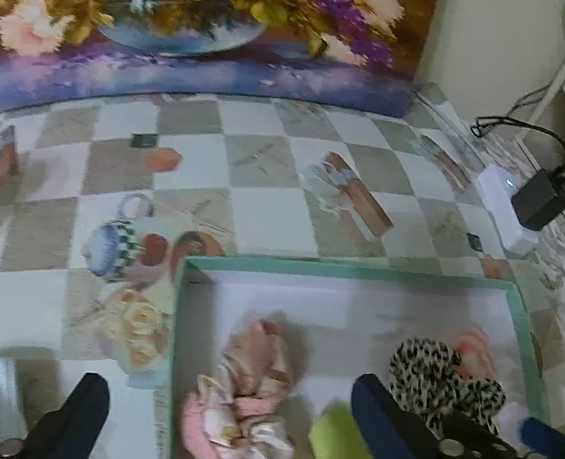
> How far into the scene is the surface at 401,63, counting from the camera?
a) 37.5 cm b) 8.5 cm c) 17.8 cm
a) 37.5 cm
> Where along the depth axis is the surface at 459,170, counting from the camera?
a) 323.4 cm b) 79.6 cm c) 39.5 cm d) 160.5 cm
c) 39.5 cm
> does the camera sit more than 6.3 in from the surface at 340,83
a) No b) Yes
b) Yes
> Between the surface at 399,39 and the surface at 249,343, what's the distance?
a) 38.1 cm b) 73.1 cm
a) 38.1 cm
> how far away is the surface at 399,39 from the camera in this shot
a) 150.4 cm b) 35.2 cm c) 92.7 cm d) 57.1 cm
b) 35.2 cm
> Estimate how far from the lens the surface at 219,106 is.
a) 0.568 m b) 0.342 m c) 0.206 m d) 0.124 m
b) 0.342 m
